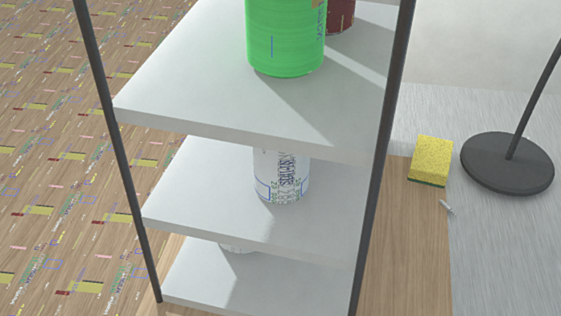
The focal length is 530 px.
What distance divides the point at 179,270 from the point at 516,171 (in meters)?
0.586

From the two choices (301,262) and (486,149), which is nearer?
(301,262)

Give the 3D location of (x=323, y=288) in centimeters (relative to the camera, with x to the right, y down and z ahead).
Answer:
(6.0, 18.0, 72.5)

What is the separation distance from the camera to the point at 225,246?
763mm

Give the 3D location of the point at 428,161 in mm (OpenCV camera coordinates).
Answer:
(253, 6, 902)

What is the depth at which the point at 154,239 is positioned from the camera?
1.604m

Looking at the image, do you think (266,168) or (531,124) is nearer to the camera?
(266,168)

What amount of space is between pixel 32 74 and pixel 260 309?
75.99 inches

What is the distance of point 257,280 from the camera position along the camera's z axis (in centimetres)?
73.6

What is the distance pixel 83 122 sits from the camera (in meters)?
2.021

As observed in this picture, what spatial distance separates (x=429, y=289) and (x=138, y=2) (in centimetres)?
242.9

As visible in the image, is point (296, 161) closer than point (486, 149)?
Yes

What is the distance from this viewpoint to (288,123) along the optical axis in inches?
19.51

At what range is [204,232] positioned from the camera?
1.984ft

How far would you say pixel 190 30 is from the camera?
62.4cm

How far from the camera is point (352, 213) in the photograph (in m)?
0.621

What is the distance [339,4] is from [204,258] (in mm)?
398

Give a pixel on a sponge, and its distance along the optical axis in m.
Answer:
(431, 161), 0.903 m
